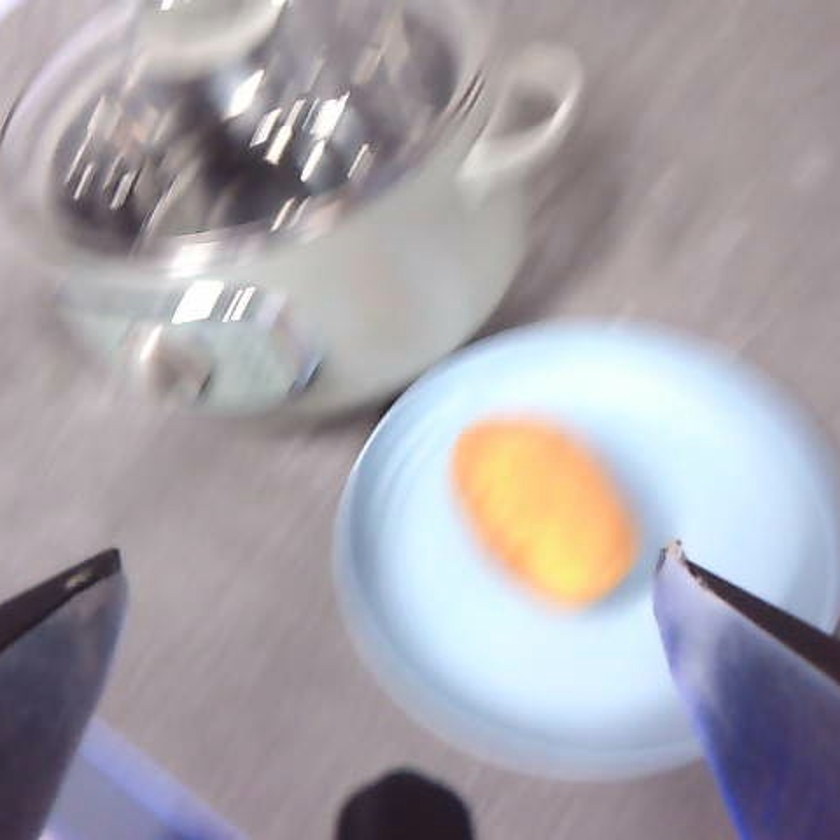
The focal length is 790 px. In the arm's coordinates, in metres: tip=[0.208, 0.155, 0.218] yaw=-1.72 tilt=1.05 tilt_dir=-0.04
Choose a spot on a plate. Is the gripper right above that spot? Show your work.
Plate: at (728, 438)
Going straight down, the gripper lands at: (492, 826)
Offset right in the picture ≈ 0.117 m
Offset up in the picture ≈ 0.146 m
Picture right, in the arm's axes = (cos(yaw), sin(yaw)) = (cos(-1.72), sin(-1.72)) = (-0.149, -0.989)
Picture up, in the arm's axes = (-sin(yaw), cos(yaw)) = (0.989, -0.149)
Move = offset right * picture right + offset up * picture up = 0.117 * (-0.149, -0.989) + 0.146 * (0.989, -0.149) = (0.127, -0.137) m
Goal = tip + move = (0.208, 0.155) + (0.127, -0.137) = (0.335, 0.018) m
Distance to move = sqrt(0.127^2 + (-0.137)^2) = 0.187 m
Lined up (within 0.02 m)? 0.187 >= 0.02, so no
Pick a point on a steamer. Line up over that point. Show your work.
Steamer: at (378, 298)
Going straight down, the gripper lands at: (492, 826)
Offset right in the picture ≈ -0.026 m
Offset up in the picture ≈ 0.186 m
Picture right, in the arm's axes = (cos(yaw), sin(yaw)) = (cos(-1.72), sin(-1.72)) = (-0.149, -0.989)
Picture up, in the arm's axes = (-sin(yaw), cos(yaw)) = (0.989, -0.149)
Move = offset right * picture right + offset up * picture up = -0.026 * (-0.149, -0.989) + 0.186 * (0.989, -0.149) = (0.188, -0.002) m
Goal = tip + move = (0.208, 0.155) + (0.188, -0.002) = (0.396, 0.153) m
Distance to move = sqrt(0.188^2 + (-0.002)^2) = 0.188 m
Lined up before moving (within 0.02 m)? 0.188 >= 0.02, so no
